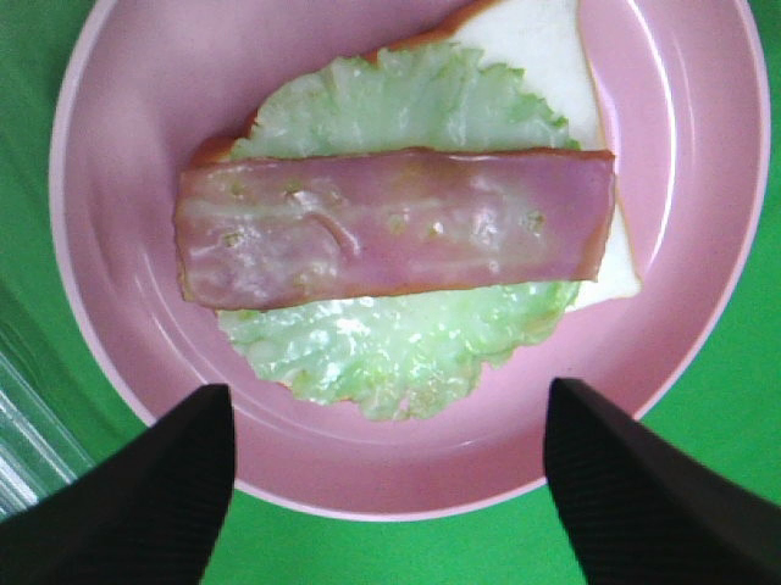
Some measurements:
[INFO] the plate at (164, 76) relative to gripper: 5.8 centimeters left, then 6.2 centimeters up, then 6.8 centimeters forward
[INFO] fingertips → the bacon strip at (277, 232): 6.6 centimeters
